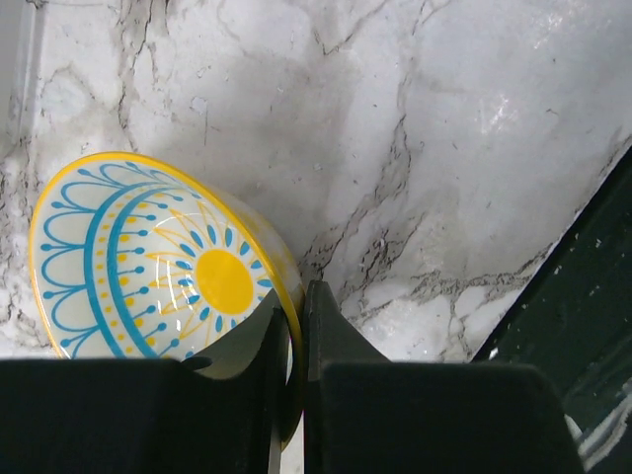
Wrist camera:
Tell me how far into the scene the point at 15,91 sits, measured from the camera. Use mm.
181 millimetres

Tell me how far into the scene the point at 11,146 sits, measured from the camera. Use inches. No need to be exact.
8 inches

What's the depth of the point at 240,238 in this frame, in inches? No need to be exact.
6 inches

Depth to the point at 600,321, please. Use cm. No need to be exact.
17 centimetres

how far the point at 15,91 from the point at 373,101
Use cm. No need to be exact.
17 centimetres

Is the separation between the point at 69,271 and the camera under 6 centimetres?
No

